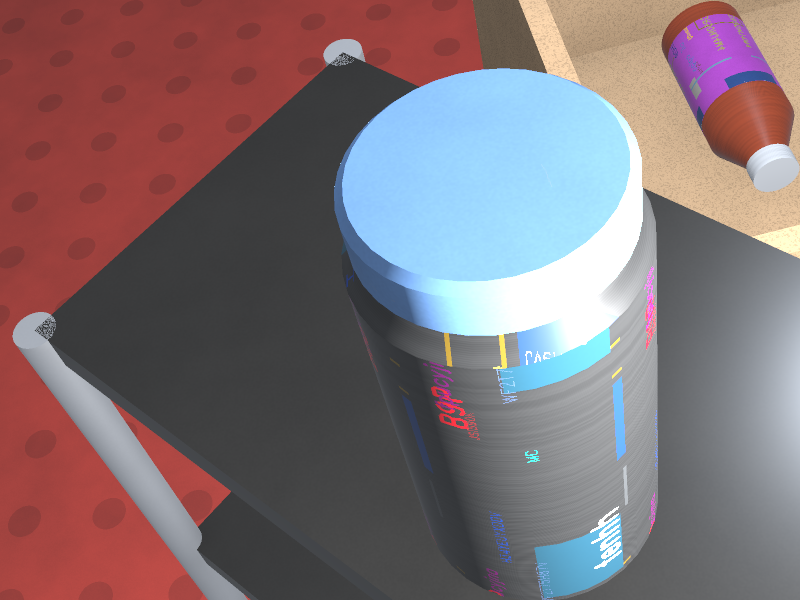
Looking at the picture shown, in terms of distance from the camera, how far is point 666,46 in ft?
2.72

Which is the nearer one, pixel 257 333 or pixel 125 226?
pixel 257 333

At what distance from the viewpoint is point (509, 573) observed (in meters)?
0.28

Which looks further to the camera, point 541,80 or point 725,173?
point 725,173

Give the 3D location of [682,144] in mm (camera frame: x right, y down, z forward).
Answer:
(197, -108, 818)

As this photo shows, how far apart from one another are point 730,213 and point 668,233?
0.43m

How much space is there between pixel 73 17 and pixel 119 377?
755 mm

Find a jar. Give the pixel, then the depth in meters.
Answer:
(511,322), 0.204 meters

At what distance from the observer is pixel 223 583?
0.53 m

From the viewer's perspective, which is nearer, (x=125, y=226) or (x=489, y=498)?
(x=489, y=498)

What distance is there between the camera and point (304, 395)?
34.9cm

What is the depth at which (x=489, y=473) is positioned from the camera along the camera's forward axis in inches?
9.54

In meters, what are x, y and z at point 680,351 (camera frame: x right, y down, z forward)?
(0.080, 0.015, 0.336)

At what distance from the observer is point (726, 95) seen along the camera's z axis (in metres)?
0.76

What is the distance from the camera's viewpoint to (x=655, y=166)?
2.658 ft

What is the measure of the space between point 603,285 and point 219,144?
2.394ft

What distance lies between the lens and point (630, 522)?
0.911ft

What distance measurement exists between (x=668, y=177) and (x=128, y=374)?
52.3 cm
